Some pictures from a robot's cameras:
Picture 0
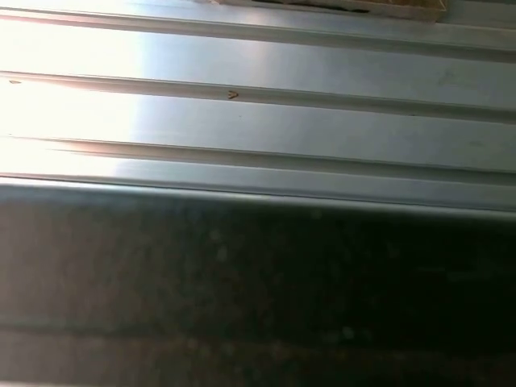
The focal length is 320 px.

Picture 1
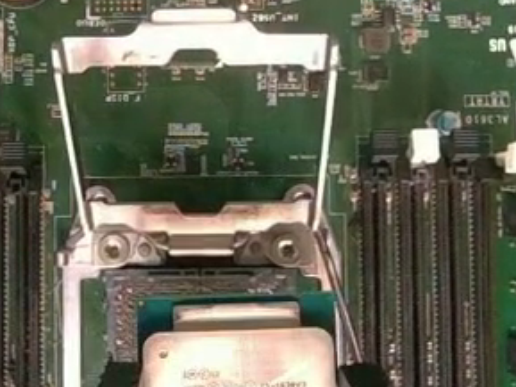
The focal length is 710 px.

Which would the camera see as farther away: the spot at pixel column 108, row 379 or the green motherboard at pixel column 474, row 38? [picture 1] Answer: Of the spot at pixel column 108, row 379 and the green motherboard at pixel column 474, row 38, the more remote from the camera is the green motherboard at pixel column 474, row 38.
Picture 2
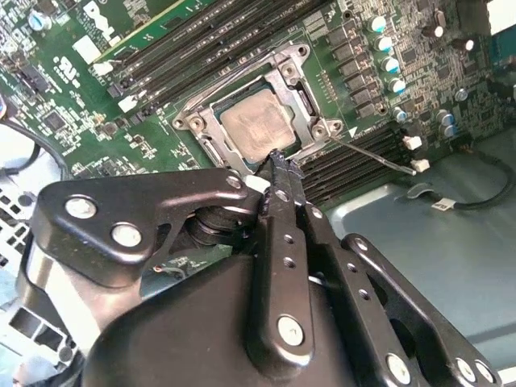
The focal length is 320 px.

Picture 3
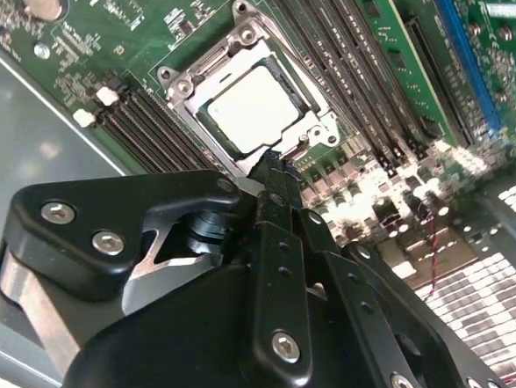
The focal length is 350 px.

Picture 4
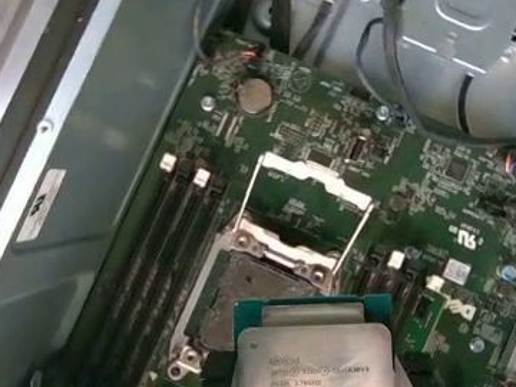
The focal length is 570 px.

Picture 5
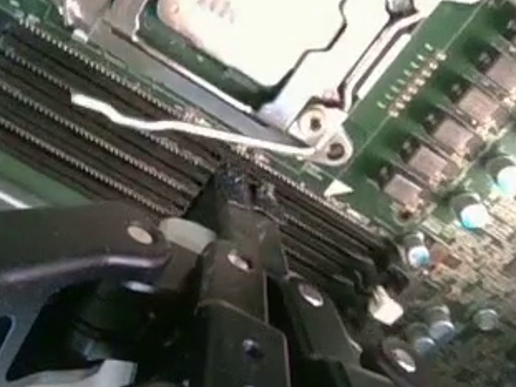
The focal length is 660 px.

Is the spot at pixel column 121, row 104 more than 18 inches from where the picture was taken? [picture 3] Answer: No.
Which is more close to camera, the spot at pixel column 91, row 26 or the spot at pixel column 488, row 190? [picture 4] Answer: In the comparison between the spot at pixel column 91, row 26 and the spot at pixel column 488, row 190, the closer to the camera is the spot at pixel column 91, row 26.
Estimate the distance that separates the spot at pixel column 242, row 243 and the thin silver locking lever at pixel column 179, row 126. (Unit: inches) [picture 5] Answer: As the crow flies, the spot at pixel column 242, row 243 to the thin silver locking lever at pixel column 179, row 126 is 2.8 inches.
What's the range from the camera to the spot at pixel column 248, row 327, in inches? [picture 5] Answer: From where the picture was taken, the spot at pixel column 248, row 327 is about 3.8 inches away.
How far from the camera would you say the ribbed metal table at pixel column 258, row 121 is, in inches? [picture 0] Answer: Measured from the camera, the ribbed metal table at pixel column 258, row 121 is 7.6 inches away.
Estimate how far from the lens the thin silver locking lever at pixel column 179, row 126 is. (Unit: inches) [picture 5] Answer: As far as I can tell, the thin silver locking lever at pixel column 179, row 126 is 7.6 inches from the camera.
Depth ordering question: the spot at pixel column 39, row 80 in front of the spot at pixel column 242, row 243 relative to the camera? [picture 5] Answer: No.
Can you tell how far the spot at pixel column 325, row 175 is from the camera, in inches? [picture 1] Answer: The spot at pixel column 325, row 175 sits 7.8 inches from the camera.
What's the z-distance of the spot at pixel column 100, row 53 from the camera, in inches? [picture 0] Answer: Seen from the camera, the spot at pixel column 100, row 53 lies at a depth of 7.7 inches.
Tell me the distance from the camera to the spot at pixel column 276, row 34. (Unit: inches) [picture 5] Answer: Seen from the camera, the spot at pixel column 276, row 34 lies at a depth of 6.9 inches.
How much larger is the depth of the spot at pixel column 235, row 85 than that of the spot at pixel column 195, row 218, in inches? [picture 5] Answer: Along the optical axis, the spot at pixel column 235, row 85 is offset behind the spot at pixel column 195, row 218 by 1.3 inches.
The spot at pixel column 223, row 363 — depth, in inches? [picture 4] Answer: From where the picture was taken, the spot at pixel column 223, row 363 is about 6.0 inches away.
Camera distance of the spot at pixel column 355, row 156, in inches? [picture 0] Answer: The image puts the spot at pixel column 355, row 156 at a depth of 7.6 inches.
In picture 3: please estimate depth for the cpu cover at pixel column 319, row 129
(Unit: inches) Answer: The depth of the cpu cover at pixel column 319, row 129 is 8.4 inches.
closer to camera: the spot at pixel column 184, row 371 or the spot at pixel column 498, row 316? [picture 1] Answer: Out of the spot at pixel column 184, row 371 and the spot at pixel column 498, row 316, closest to the camera is the spot at pixel column 184, row 371.
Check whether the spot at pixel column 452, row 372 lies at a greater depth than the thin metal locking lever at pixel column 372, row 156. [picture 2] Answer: No.
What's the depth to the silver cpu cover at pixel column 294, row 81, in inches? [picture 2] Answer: The depth of the silver cpu cover at pixel column 294, row 81 is 8.1 inches.
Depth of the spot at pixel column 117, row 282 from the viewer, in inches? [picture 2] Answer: Relative to the camera, the spot at pixel column 117, row 282 sits at a depth of 2.7 inches.
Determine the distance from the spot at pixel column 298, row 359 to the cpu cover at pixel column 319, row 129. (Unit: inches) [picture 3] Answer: The cpu cover at pixel column 319, row 129 lies at a distance from the spot at pixel column 298, row 359 of about 6.6 inches.
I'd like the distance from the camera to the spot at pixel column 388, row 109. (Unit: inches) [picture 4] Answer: The distance between the lens and the spot at pixel column 388, row 109 is 12.6 inches.
